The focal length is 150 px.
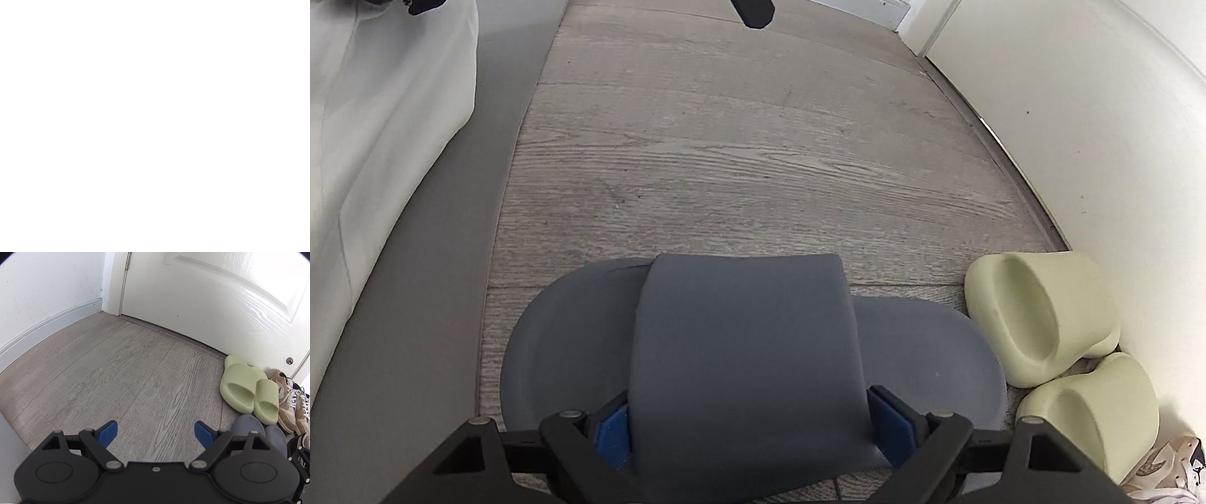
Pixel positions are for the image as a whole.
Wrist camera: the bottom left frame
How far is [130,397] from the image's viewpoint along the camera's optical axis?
300 millimetres

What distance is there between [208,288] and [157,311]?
0.214m

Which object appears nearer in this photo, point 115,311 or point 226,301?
point 226,301

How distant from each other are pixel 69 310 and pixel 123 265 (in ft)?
0.878

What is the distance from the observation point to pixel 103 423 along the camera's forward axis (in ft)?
0.801

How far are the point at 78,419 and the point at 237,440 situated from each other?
0.256 meters

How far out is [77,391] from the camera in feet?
0.919

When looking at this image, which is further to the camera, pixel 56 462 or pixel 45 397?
pixel 45 397

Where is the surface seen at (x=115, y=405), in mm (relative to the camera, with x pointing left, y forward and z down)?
(79, 279, 53)

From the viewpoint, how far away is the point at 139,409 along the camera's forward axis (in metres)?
0.283

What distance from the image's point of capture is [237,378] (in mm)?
342

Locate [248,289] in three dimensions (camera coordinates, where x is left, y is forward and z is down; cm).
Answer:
(-30.2, 33.6, -29.7)

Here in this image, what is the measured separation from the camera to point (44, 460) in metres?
0.049

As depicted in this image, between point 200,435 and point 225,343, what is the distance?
47.1cm

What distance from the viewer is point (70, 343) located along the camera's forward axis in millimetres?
393

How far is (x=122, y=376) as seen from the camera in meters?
0.340

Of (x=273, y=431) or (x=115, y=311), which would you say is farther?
(x=115, y=311)
